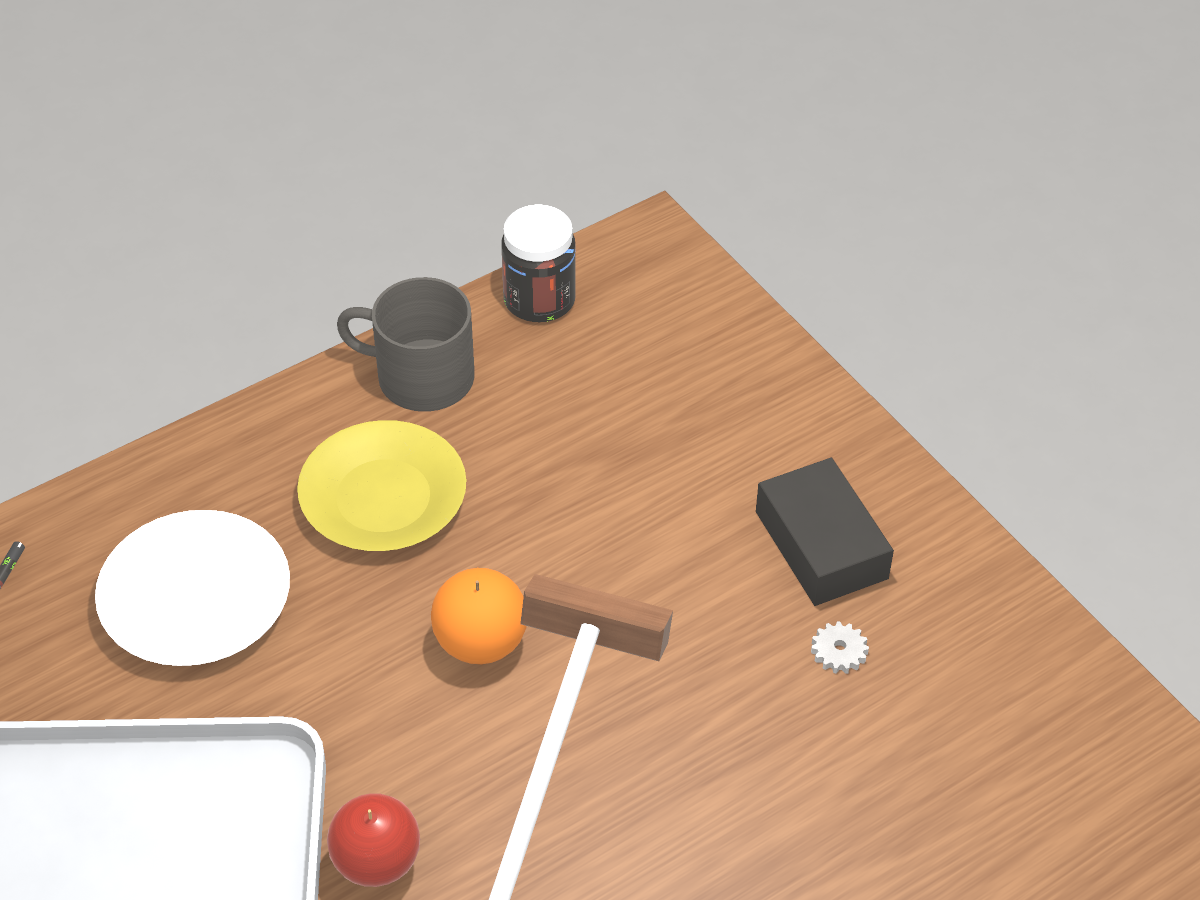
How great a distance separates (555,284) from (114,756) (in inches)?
22.80

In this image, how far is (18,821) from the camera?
167.7 centimetres

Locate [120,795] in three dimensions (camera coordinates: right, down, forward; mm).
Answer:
(-369, 266, 1693)

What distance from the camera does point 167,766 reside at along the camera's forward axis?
171.0cm

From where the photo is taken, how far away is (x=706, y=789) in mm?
1703

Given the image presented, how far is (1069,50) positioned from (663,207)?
1.814 meters

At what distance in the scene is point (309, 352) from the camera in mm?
3264

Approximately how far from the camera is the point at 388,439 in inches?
75.28

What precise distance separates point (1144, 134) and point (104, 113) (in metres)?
1.701

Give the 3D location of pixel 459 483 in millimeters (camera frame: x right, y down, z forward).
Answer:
(-120, 29, 1874)

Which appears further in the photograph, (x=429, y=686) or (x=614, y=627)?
(x=429, y=686)

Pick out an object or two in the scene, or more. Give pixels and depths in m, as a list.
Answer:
- gear [837,656]: 1.774 m
- mug [418,325]: 1.984 m

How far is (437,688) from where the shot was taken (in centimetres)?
176.1

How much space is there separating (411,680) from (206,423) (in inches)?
13.16

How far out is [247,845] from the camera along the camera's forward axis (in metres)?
1.665

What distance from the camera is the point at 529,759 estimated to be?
171.9 centimetres

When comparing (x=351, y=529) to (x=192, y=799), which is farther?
(x=351, y=529)

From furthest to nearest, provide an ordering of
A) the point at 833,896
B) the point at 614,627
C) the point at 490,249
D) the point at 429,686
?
the point at 490,249
the point at 429,686
the point at 833,896
the point at 614,627
